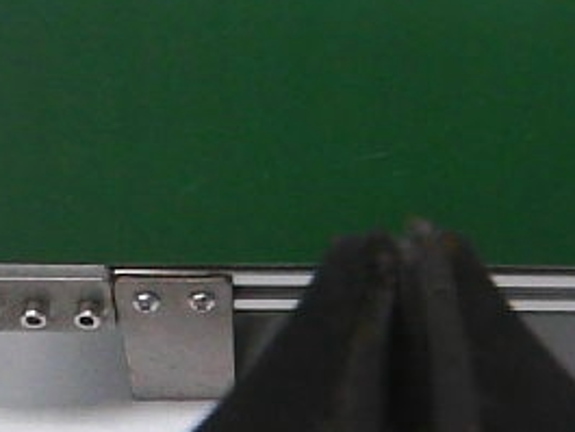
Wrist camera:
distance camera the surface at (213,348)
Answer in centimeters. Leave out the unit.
33.9

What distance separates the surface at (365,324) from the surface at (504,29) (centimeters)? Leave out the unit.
29.4

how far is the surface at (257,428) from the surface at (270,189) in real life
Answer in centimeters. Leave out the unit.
24.9

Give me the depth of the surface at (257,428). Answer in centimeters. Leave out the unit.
8.1

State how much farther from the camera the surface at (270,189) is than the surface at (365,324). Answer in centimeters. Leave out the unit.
23.2

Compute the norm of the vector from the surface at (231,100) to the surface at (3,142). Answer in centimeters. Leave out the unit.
7.1

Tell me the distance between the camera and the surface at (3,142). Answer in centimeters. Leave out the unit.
34.0

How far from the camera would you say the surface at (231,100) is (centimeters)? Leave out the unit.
35.2

